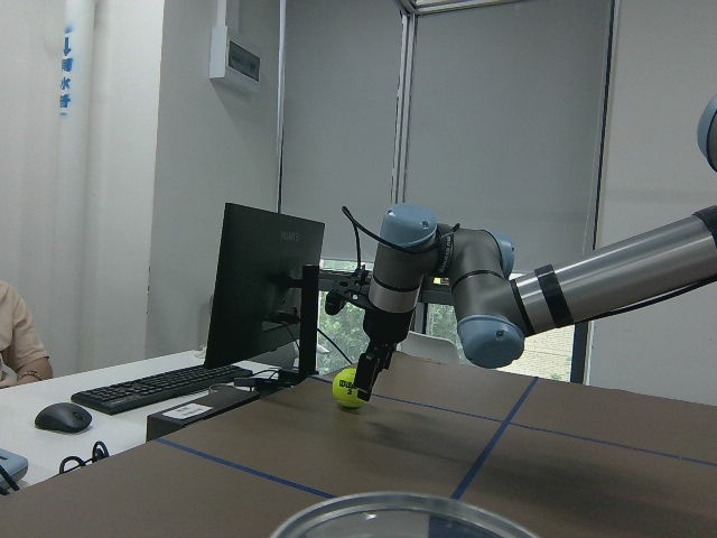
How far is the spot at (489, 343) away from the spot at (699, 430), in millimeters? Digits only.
573
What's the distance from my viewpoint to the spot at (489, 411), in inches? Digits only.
37
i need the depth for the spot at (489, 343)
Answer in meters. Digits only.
0.61
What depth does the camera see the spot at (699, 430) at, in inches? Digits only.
36
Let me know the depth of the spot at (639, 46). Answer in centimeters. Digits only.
211
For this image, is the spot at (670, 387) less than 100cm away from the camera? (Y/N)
N
